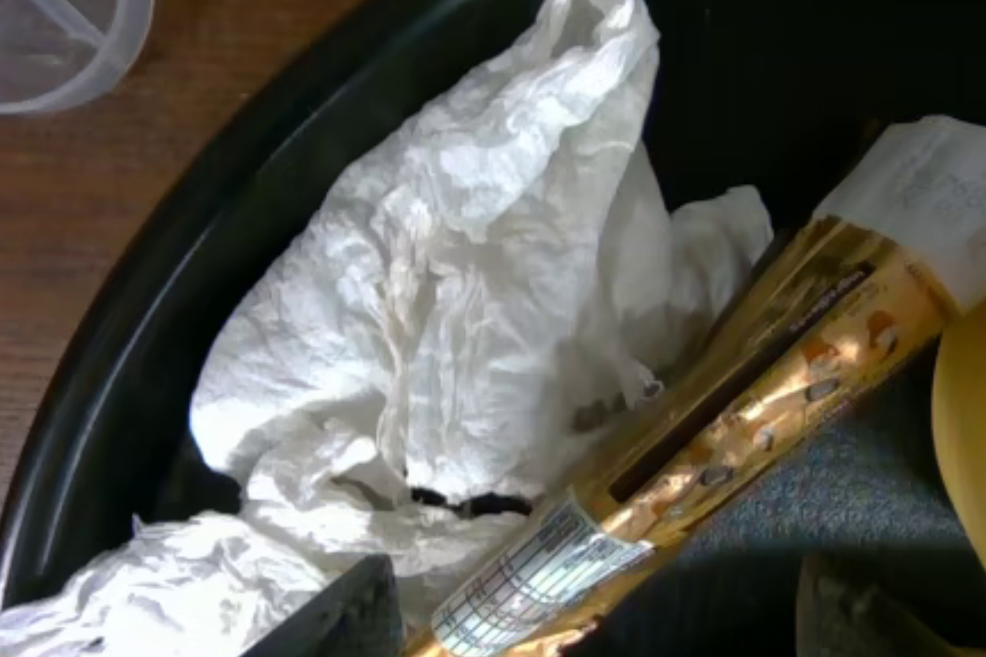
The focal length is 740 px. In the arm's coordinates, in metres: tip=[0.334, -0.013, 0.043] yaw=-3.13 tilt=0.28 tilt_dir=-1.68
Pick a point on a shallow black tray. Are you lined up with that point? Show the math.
Shallow black tray: pixel (847, 23)
Spot straight below the gripper: (594, 551)
Gap right in the image ≈ 0.044 m
Gap up in the image ≈ 0.079 m
Image right, in the arm's axes = (cos(yaw), sin(yaw)) = (cos(-3.13), sin(-3.13)) = (-1.000, -0.012)
Image up, in the arm's axes = (-sin(yaw), cos(yaw)) = (0.012, -1.000)
Move = gap right × image right + gap up × image up = 0.044 × (-1.000, -0.012) + 0.079 × (0.012, -1.000) = (-0.043, -0.080) m
New position = tip + move = (0.334, -0.013) + (-0.043, -0.080) = (0.291, -0.093) m
Distance to move = √((-0.043)² + (-0.080)²) = 0.091 m
Lined up (within 0.02 m)? 0.091 ≥ 0.02, so no
